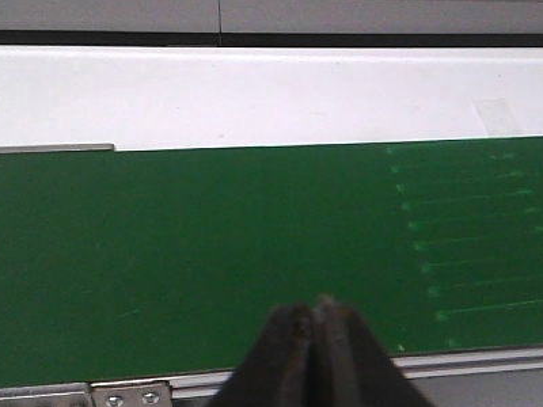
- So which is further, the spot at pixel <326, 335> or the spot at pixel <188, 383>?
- The spot at pixel <188, 383>.
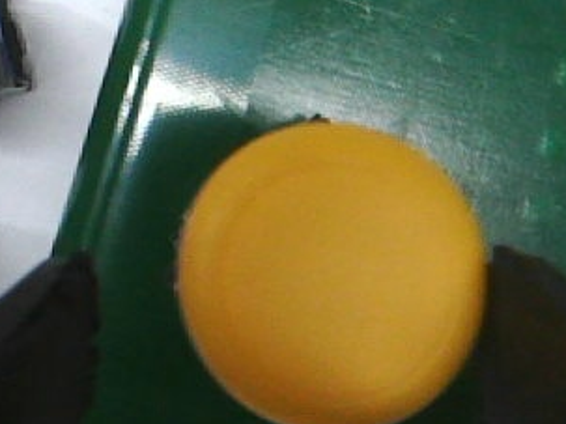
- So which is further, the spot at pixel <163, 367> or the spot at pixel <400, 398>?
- The spot at pixel <163, 367>.
